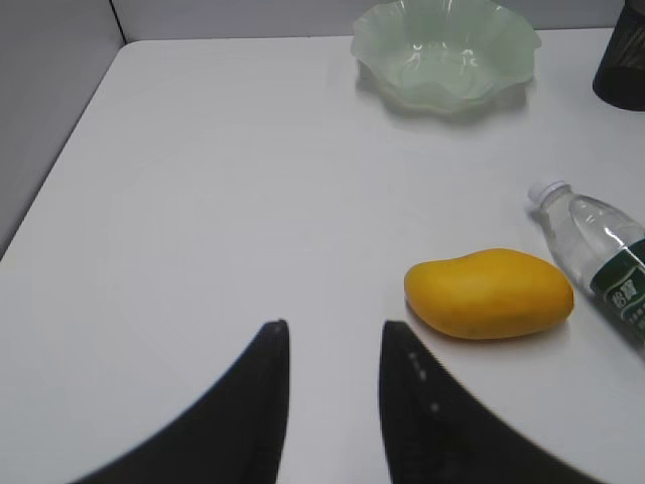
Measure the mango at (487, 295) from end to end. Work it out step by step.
True span: about 10.8 cm
Edges: (414, 310), (566, 280)
Span in the image = sqrt((566 - 414)^2 + (310 - 280)^2) = 155 px
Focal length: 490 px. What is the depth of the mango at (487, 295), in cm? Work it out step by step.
Depth = focal length * true span / span in the image = 490 * 10.8 / 155 = 34.1 cm
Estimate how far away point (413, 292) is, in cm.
36.7
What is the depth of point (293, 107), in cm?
57.6
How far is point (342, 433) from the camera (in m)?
0.333
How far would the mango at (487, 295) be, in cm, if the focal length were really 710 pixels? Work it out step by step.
Depth = focal length * true span / span in the image = 710 * 10.8 / 155 = 49.5 cm
